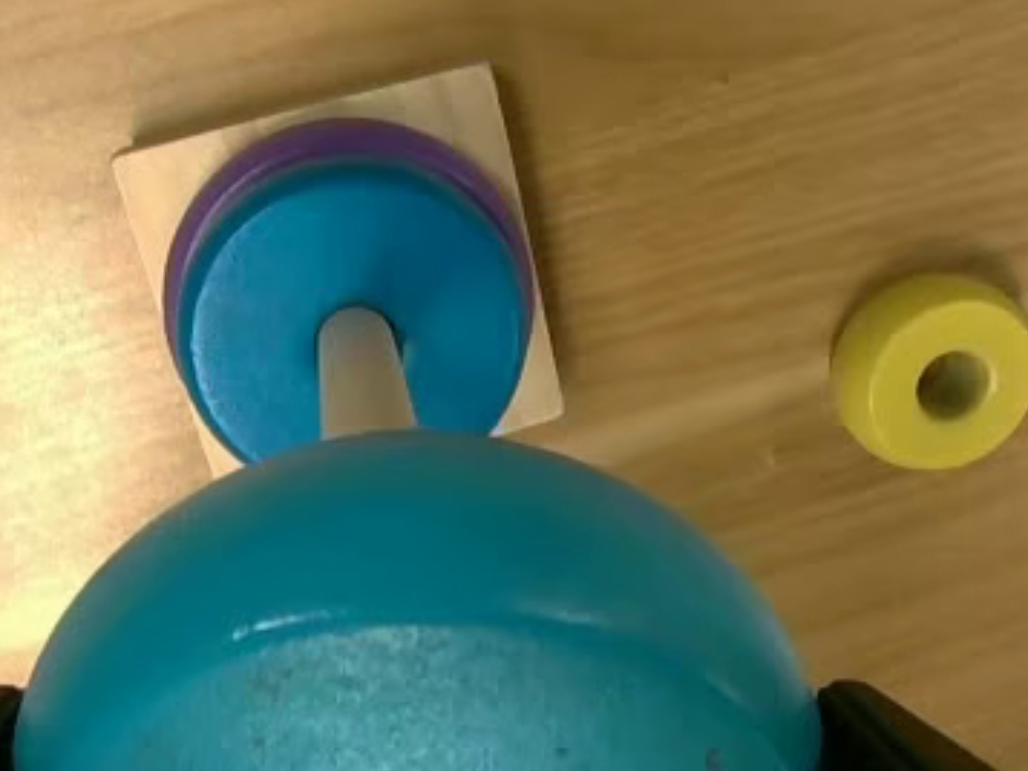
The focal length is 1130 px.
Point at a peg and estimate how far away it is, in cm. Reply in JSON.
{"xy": [364, 378], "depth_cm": 17.2}
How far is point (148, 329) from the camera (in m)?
0.27
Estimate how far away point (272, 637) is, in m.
0.07
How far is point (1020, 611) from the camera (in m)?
0.32
